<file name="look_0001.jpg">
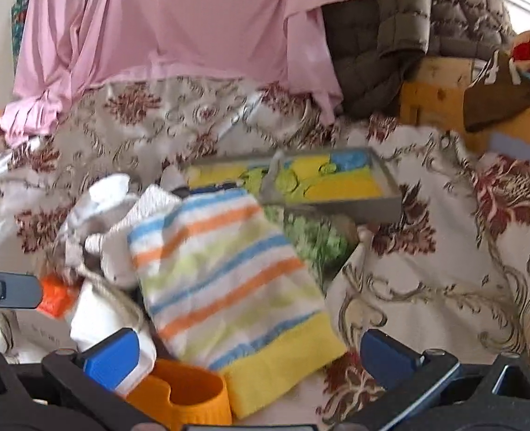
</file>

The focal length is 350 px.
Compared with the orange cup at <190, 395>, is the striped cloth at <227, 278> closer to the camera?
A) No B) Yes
A

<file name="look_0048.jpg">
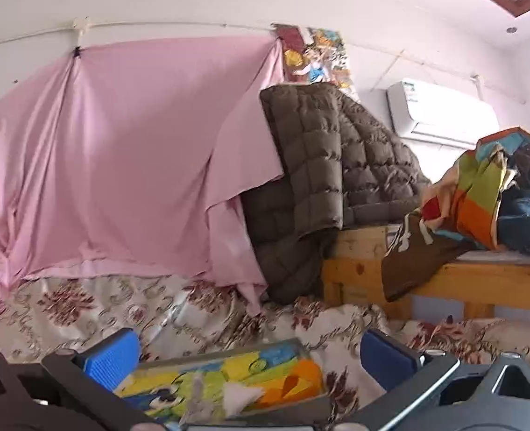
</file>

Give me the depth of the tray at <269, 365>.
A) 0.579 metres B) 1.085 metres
A

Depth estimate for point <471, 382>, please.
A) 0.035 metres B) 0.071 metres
B

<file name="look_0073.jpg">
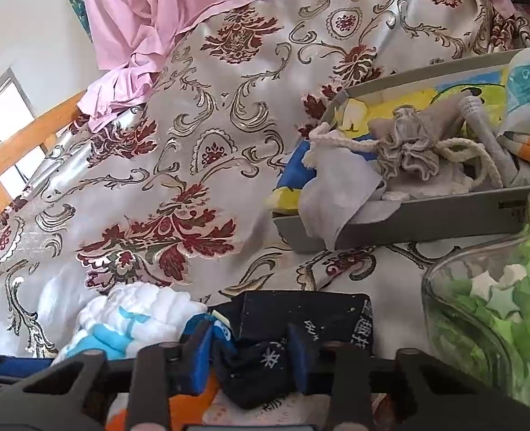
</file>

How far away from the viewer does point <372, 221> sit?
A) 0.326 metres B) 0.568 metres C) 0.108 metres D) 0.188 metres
D

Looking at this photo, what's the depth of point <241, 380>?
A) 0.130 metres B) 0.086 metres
A

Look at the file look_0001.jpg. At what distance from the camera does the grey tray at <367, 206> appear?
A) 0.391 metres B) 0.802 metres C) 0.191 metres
A

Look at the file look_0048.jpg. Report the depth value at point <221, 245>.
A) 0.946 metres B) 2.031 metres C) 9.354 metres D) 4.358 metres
A

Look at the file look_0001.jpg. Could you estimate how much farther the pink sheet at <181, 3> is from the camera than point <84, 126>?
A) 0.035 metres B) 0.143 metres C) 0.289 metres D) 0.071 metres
C

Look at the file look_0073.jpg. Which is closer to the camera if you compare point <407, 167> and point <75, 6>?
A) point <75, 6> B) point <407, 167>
B

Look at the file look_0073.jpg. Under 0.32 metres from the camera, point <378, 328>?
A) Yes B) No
A

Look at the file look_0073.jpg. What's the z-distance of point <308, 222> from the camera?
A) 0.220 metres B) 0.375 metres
A

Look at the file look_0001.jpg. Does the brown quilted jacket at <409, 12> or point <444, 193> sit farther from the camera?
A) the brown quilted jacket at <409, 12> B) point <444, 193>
A

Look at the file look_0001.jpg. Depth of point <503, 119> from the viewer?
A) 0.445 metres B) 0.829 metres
A

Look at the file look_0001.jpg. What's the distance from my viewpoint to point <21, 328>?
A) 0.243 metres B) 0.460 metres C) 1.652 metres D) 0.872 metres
A

